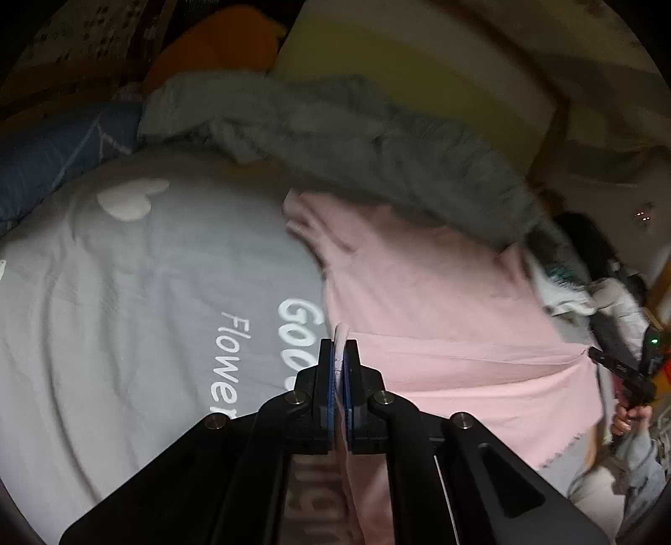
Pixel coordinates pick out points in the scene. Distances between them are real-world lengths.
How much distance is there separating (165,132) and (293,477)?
1.997ft

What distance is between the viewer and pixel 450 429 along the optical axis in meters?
0.06

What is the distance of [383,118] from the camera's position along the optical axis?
2.481 feet

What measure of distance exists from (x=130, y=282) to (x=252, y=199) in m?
0.22

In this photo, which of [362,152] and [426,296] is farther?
[362,152]

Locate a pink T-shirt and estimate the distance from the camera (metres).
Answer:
[424,294], 0.292 metres

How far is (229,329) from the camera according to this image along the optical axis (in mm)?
175

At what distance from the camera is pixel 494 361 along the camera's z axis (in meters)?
0.20

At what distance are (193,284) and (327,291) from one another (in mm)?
121

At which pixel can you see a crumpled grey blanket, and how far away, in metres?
[357,138], 0.570 metres

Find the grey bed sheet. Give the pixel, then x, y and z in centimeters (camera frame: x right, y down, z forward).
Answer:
(126, 302), at (-16.0, 1.7, 15.1)

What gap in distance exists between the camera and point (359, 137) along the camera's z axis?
57.3 centimetres

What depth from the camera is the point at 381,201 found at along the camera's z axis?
1.803 feet

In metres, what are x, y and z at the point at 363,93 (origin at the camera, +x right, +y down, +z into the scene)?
(0.105, -0.659, 0.730)

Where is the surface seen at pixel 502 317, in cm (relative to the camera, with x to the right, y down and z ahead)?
(25.1, 5.6, 32.3)

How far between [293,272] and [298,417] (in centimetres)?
19.1

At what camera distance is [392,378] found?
6.75 inches

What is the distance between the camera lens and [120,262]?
0.17 m

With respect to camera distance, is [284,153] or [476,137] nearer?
[284,153]

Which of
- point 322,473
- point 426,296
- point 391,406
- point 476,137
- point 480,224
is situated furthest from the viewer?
point 476,137
